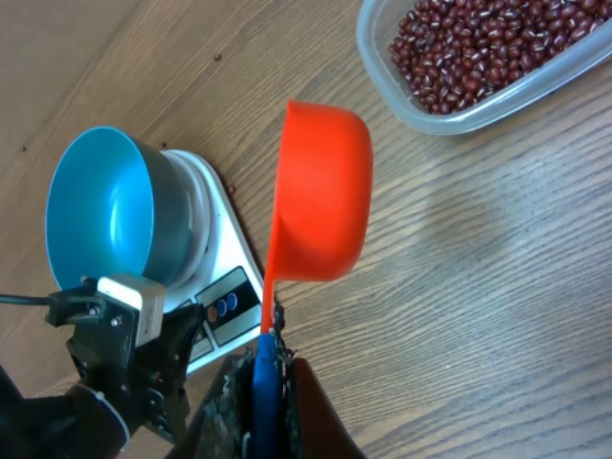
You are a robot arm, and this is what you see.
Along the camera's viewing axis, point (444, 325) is three hundred four millimetres out.
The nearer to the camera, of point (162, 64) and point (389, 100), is point (389, 100).
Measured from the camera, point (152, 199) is three hundred fourteen millimetres away.
